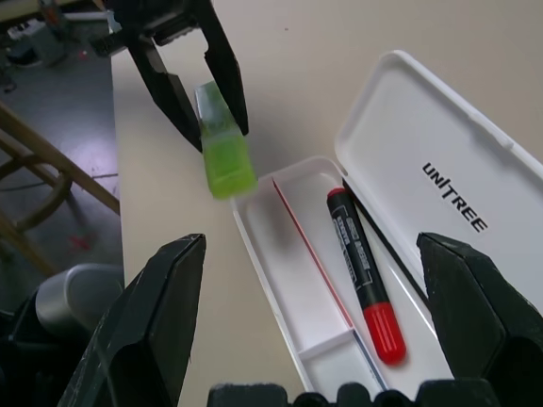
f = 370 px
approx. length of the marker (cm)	12.4
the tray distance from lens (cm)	26.4
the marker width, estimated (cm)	1.7
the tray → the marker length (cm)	6.7
